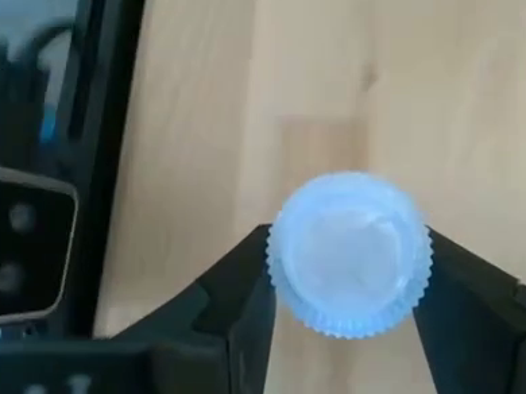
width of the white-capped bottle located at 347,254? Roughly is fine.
3 centimetres
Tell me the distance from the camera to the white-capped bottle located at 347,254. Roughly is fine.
8 centimetres
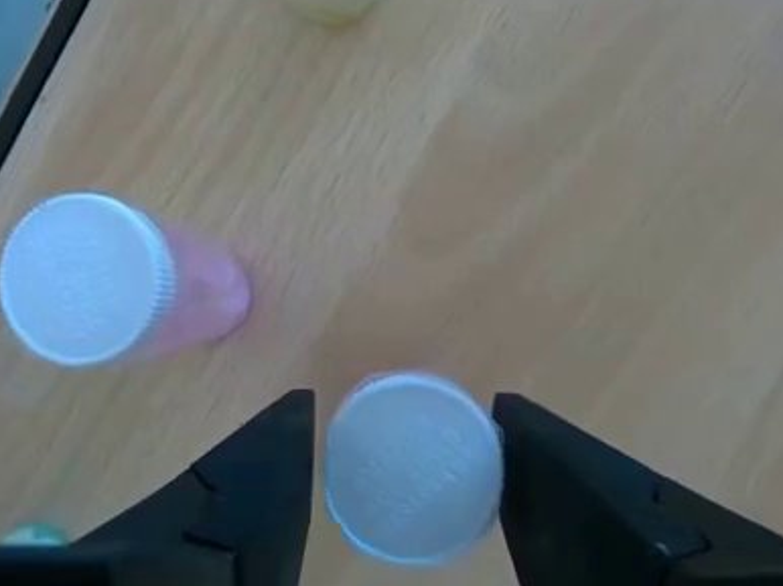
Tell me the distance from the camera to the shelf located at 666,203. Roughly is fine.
15 centimetres
